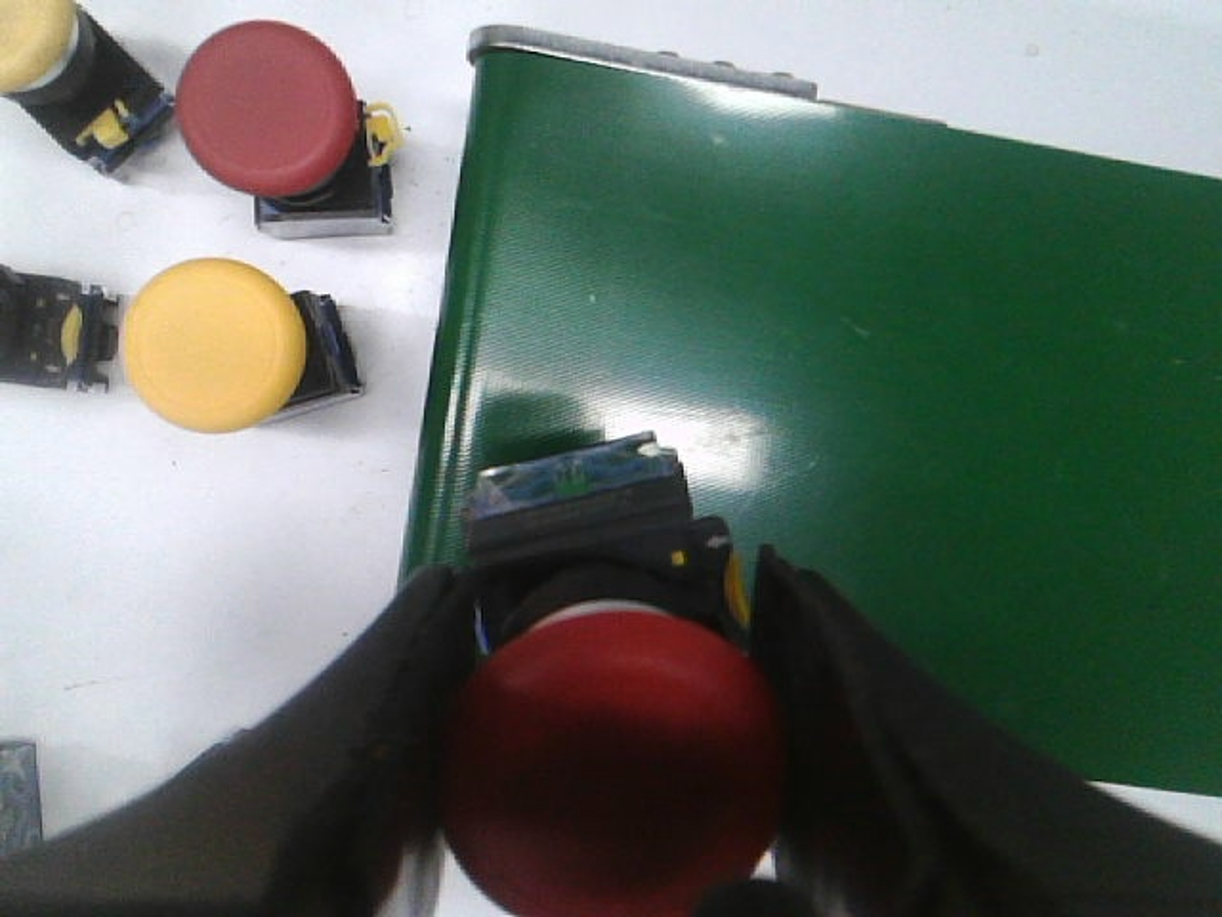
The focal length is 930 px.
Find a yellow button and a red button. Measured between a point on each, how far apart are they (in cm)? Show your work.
Yellow button: at (214, 333), depth: about 20.1 cm
Red button: at (270, 109), depth: about 20.4 cm
Offset across the image: about 5.0 cm
Depth offset = 20.4 - 20.1 = 0.3 cm
Total distance = sqrt(offset across the image^2 + depth offset^2) = sqrt(5.0^2 + 0.3^2) = 5.0 cm
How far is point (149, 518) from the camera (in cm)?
27.2
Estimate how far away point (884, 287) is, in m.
0.222
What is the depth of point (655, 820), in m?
0.100
